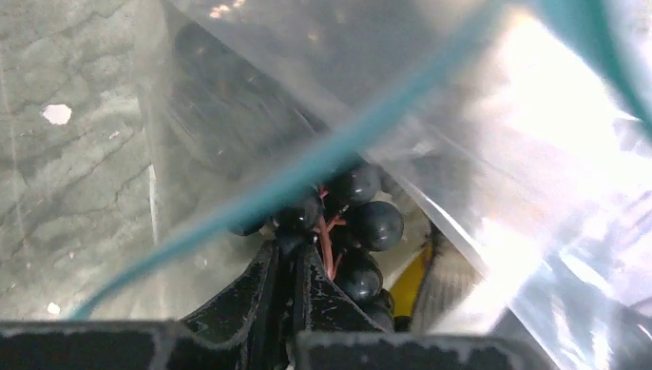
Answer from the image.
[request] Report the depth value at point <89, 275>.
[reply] 14.3 cm
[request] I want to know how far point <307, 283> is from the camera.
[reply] 10.0 cm
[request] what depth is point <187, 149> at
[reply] 15.0 cm
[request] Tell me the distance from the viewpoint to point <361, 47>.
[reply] 17.8 cm
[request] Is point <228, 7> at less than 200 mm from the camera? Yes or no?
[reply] Yes
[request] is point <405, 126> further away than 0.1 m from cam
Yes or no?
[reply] Yes
